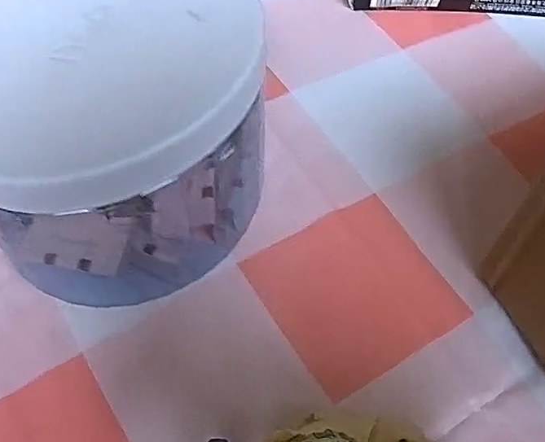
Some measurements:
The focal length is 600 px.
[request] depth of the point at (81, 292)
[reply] 182 mm
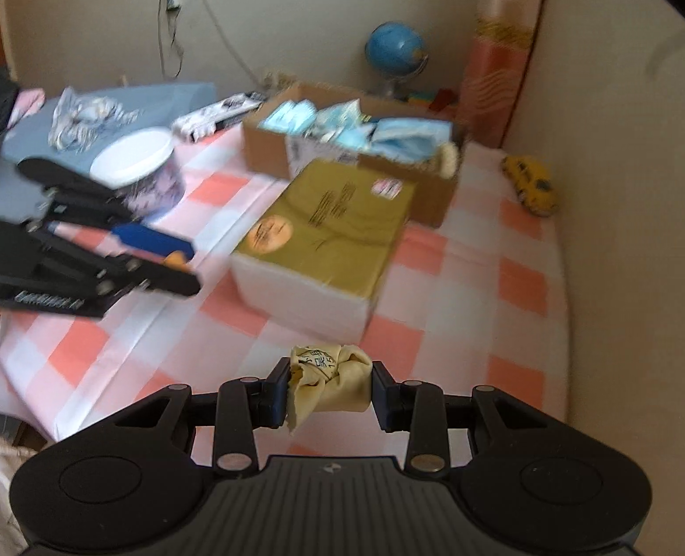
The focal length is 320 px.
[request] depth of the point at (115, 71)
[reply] 1339 mm
